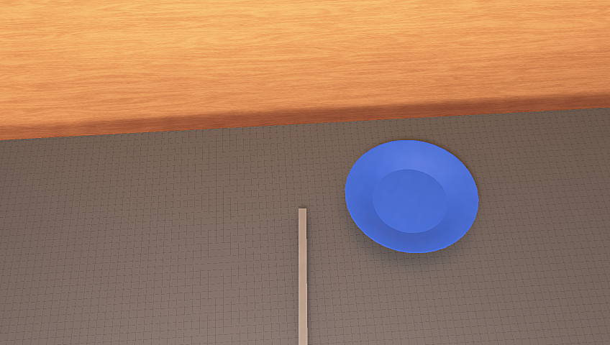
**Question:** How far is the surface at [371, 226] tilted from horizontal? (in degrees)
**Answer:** 26

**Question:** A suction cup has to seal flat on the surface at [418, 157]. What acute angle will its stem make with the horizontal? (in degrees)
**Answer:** 64

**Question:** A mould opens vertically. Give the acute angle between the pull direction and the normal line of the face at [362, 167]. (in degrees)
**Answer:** 26

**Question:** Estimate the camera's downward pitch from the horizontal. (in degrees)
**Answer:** 57

